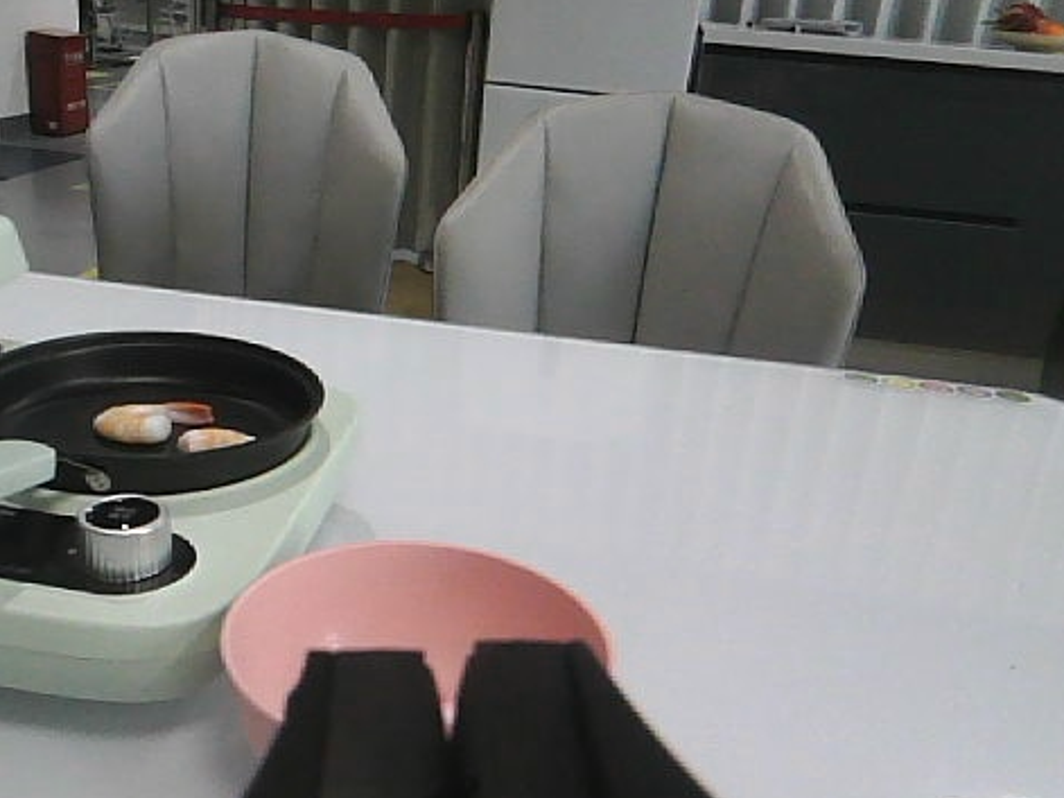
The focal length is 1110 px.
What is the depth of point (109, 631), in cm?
37.5
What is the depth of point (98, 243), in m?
1.73
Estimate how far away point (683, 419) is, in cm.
76.2
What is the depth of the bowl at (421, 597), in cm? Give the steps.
Actual span ≈ 13.4 cm
Opposite edges: (225, 659), (587, 607)
Apparent span = sqrt((587 - 225)^2 + (659 - 607)^2) = 366 px
Distance from the camera = focal length * actual span / apparent span = 1110 * 13.4 / 366 = 40.6 cm
